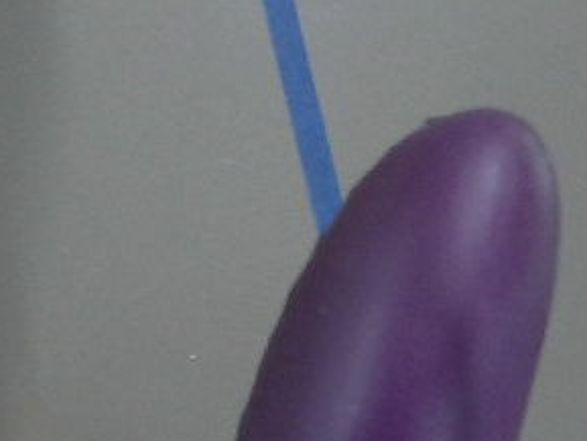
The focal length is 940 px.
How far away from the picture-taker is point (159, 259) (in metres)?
0.271

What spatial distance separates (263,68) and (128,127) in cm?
4.5

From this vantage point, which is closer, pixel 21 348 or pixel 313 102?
pixel 21 348

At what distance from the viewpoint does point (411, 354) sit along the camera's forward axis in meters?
0.160

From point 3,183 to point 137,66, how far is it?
0.051 meters

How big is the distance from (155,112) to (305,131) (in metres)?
0.046

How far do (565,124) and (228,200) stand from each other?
11.5 centimetres

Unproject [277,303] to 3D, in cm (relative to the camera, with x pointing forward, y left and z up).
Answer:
(27.9, 0.5, -2.5)

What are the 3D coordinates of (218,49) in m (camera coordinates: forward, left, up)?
(0.280, 0.022, 0.051)

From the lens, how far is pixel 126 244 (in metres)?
0.268

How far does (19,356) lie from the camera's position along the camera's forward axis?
25.8cm

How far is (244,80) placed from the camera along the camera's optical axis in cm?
28.1

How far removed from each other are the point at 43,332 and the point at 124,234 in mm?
35

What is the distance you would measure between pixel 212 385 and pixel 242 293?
28mm

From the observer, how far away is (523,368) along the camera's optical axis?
182 mm

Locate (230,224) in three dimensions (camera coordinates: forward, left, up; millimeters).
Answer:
(277, 19, -1)

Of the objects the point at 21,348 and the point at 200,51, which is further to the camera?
the point at 200,51

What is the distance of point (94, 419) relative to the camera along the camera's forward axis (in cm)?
26.2

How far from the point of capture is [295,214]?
11.13 inches

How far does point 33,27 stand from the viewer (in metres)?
0.266
